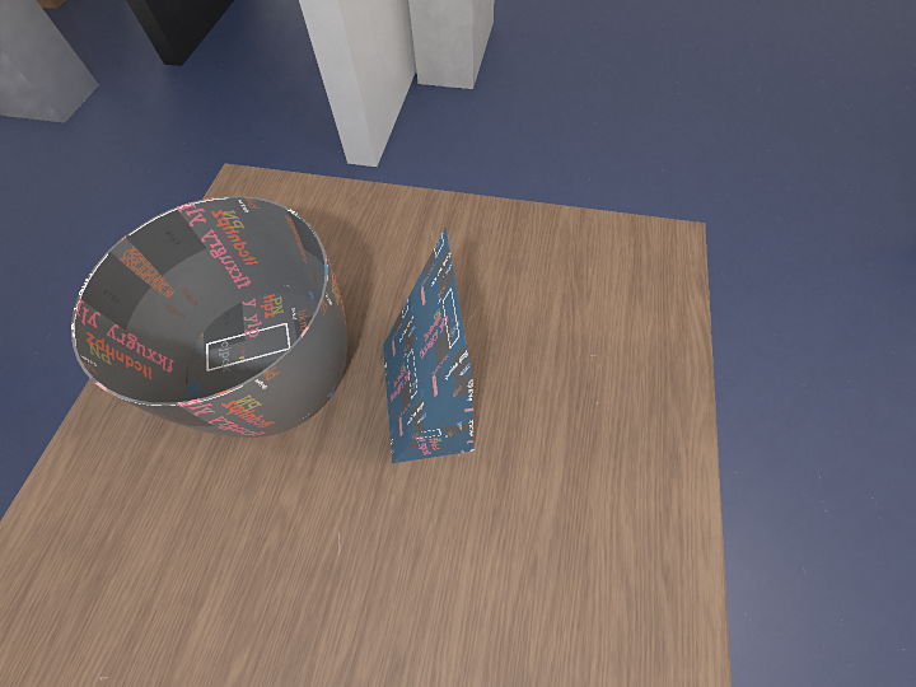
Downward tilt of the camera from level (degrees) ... 62°
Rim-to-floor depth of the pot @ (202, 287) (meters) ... 0.101 metres
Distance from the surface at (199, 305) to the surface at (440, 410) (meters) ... 0.248 metres
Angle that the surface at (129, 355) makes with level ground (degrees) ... 84°
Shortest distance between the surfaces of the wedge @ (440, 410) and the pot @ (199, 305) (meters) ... 0.030 metres
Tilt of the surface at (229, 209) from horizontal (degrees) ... 89°
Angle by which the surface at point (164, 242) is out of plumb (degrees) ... 2°
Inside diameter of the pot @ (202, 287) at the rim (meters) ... 0.155 metres
